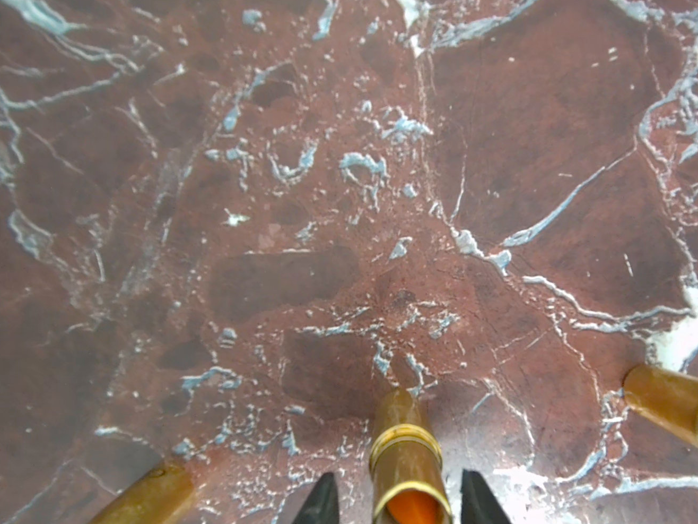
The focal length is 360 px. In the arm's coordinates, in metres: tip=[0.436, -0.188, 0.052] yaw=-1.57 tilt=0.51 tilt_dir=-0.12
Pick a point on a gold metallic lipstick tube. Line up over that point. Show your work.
Gold metallic lipstick tube: pixel (412, 516)
Going straight down, the gripper lands at: (399, 486)
Offset right in the image ≈ 0.001 m
Offset up in the image ≈ 0.005 m (measured parallel to the ground, though from here the point appears below the landing spot)
Image right, in the arm's axes = (cos(yaw), sin(yaw)) = (cos(-1.57), sin(-1.57)) = (0.001, -1.000)
Image up, in the arm's axes = (-sin(yaw), cos(yaw)) = (1.000, 0.001)
Move = offset right × image right + offset up × image up = 0.001 × (0.001, -1.000) + 0.005 × (1.000, 0.001) = (0.005, -0.001) m
New position = tip + move = (0.436, -0.188) + (0.005, -0.001) = (0.441, -0.189) m
Distance to move = √(0.005² + (-0.001)²) = 0.005 m
Lined up before the move (within 0.02 m)? 0.005 < 0.02, so yes
